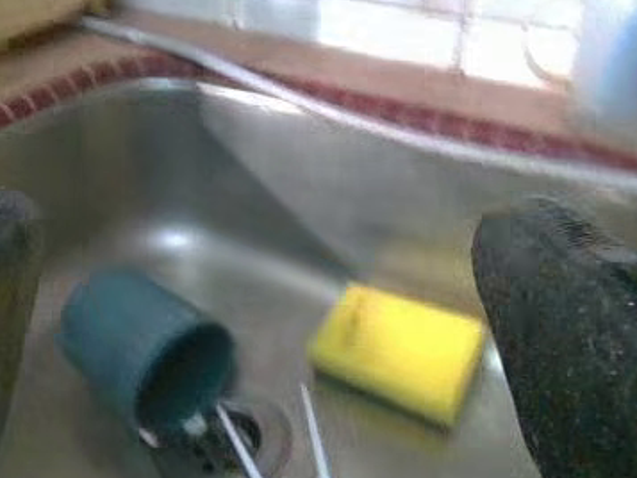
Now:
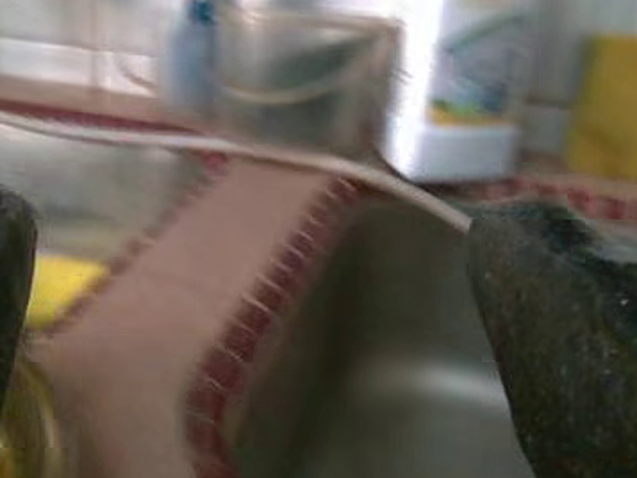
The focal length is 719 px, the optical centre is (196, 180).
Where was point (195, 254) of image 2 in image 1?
out of view
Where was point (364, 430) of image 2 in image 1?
out of view
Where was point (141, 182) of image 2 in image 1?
hidden
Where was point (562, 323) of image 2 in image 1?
on the gripper
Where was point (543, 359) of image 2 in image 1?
on the gripper
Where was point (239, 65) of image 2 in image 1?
out of view
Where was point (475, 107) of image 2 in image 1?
out of view
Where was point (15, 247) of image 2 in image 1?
on the gripper
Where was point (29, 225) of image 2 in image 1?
on the gripper
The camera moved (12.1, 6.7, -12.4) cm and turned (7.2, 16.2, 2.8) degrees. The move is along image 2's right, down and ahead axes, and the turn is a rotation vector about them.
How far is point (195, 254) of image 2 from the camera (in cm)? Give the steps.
Match in image 1: out of view, so can't triangulate
Depth by eye ≈ 36.9 cm
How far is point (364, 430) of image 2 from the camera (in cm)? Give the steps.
Match in image 1: out of view, so can't triangulate
Depth by eye ≈ 47.0 cm
